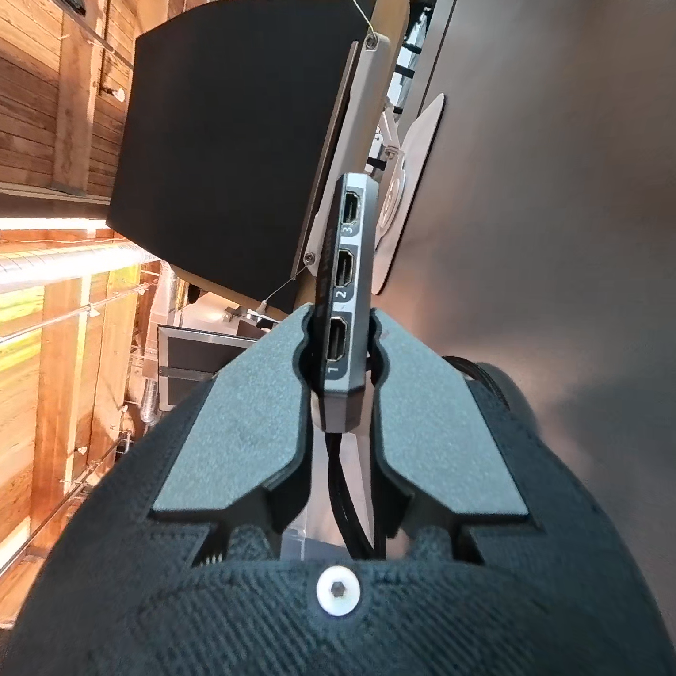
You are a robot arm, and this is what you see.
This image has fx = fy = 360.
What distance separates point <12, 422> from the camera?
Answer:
3898mm
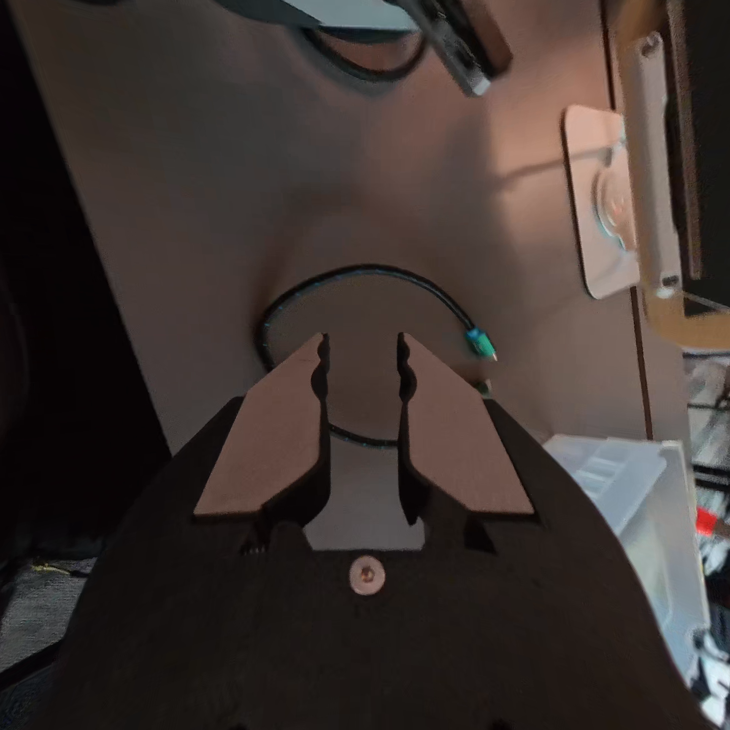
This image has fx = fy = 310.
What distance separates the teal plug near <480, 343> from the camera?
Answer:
274mm
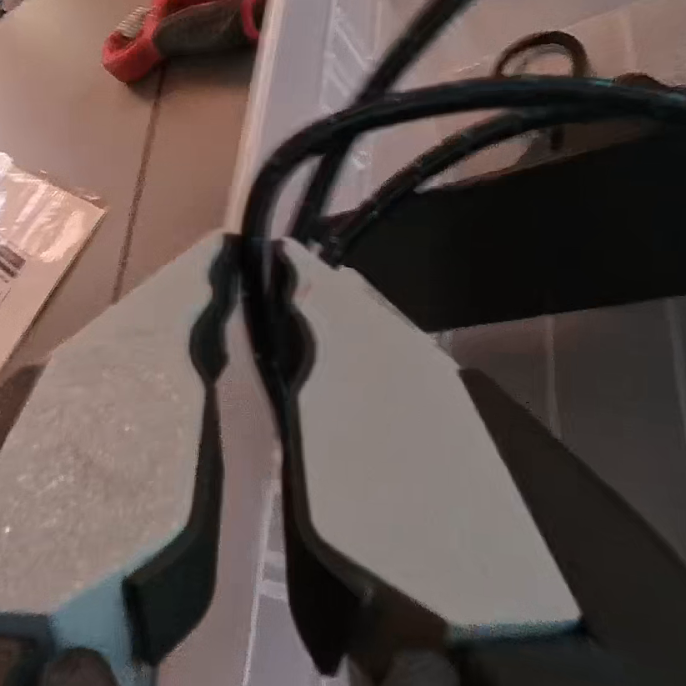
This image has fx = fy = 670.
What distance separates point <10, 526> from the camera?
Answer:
70mm
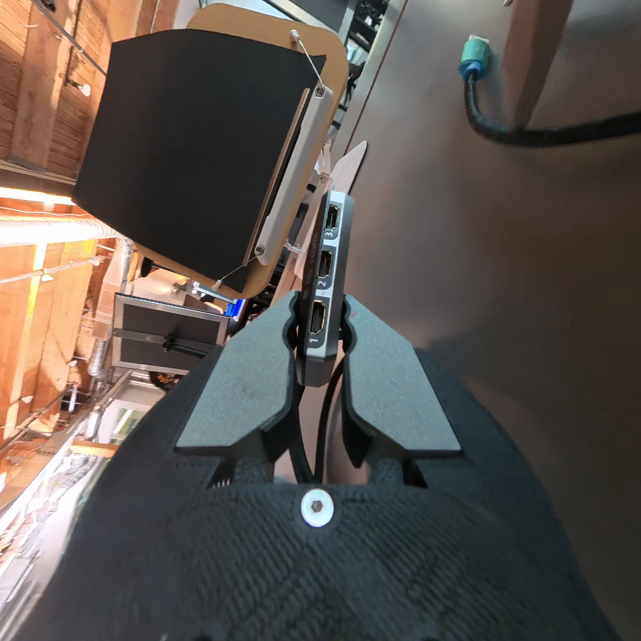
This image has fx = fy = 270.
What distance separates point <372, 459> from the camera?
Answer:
71mm
